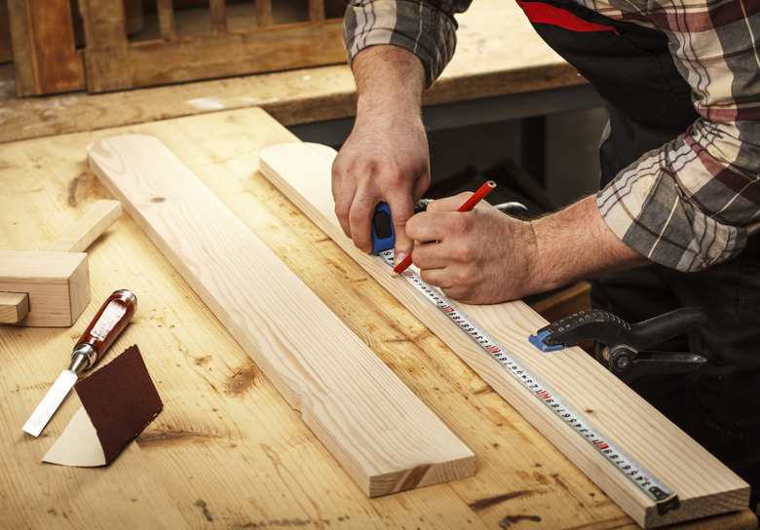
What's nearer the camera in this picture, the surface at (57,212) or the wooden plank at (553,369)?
The wooden plank at (553,369) is closest.
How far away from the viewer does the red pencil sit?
Close to 127.4 cm.
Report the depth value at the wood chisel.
Maybe 116.8 cm.
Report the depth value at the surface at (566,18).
Its depth is about 139.1 cm.
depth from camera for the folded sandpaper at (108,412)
105.3 cm, roughly.
